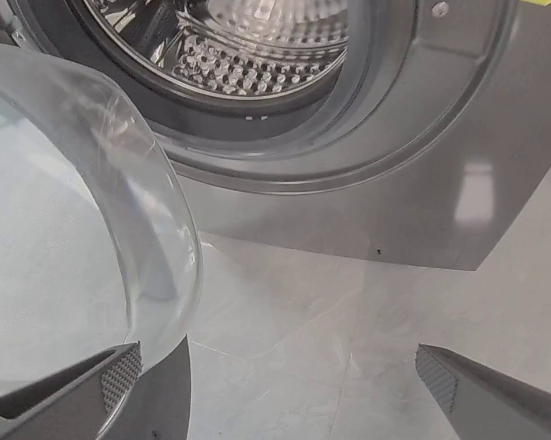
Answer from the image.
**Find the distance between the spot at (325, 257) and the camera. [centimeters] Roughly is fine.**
around 57cm

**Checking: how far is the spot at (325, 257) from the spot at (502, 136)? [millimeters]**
around 413mm

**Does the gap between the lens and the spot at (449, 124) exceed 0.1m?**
yes

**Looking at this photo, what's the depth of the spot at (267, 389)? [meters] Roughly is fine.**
around 0.49m

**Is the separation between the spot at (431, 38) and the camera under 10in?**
yes

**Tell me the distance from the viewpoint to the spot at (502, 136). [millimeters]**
around 184mm

